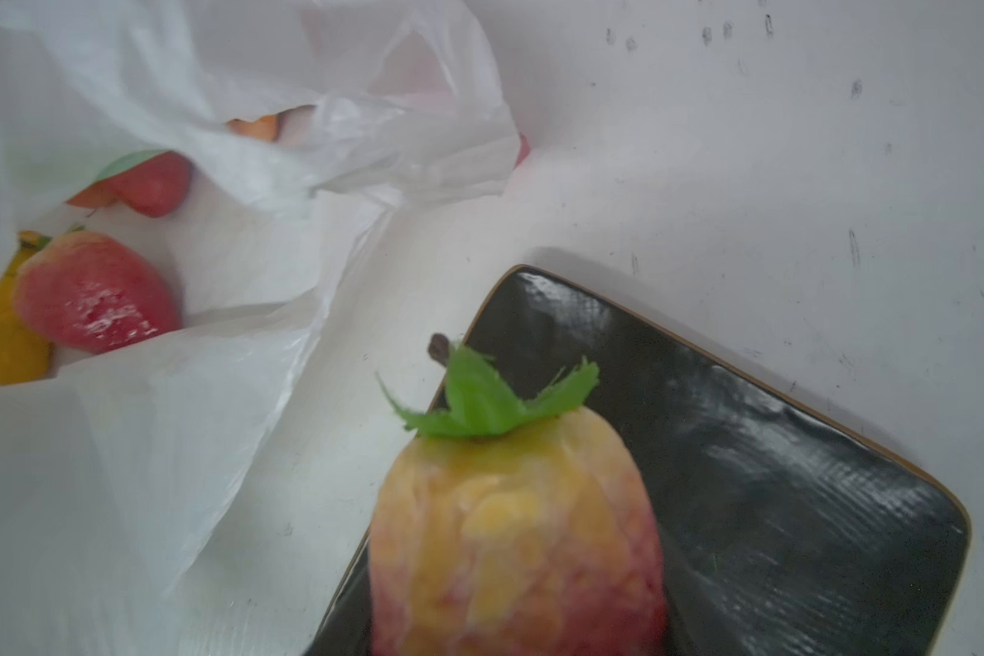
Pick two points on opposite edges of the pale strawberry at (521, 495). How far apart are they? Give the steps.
Real span ≈ 4.5 cm
Endpoints: (378, 495), (648, 495)
Span in pixels = 648 − 378 = 270 px
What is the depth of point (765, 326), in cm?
18.3
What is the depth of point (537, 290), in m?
0.190
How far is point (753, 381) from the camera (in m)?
0.164
